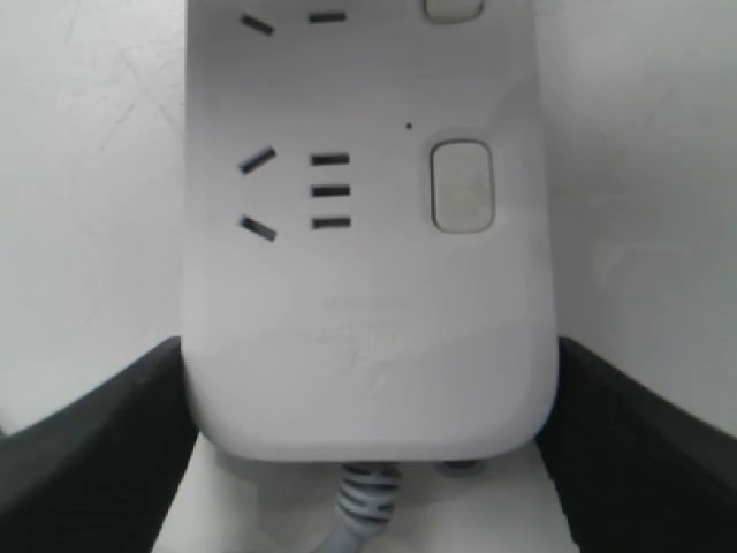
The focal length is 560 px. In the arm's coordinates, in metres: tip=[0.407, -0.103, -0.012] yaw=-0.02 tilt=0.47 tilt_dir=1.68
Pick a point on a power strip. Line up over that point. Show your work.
Power strip: at (369, 288)
Spot straight below the gripper: (374, 402)
Error right in the picture ≈ 0.000 m
Error up in the picture ≈ 0.023 m
Picture right, in the arm's axes = (cos(yaw), sin(yaw)) = (cos(-0.02), sin(-0.02)) = (1.000, -0.020)
Picture up, in the arm's axes = (-sin(yaw), cos(yaw)) = (0.020, 1.000)
Move = error right × picture right + error up × picture up = 0.000 × (1.000, -0.020) + 0.023 × (0.020, 1.000) = (0.000, 0.023) m
Goal = tip + move = (0.407, -0.103) + (0.000, 0.023) = (0.407, -0.080) m
Distance to move = √(0.000² + 0.023²) = 0.023 m
Lined up already (within 0.02 m)? 0.023 ≥ 0.02, so no
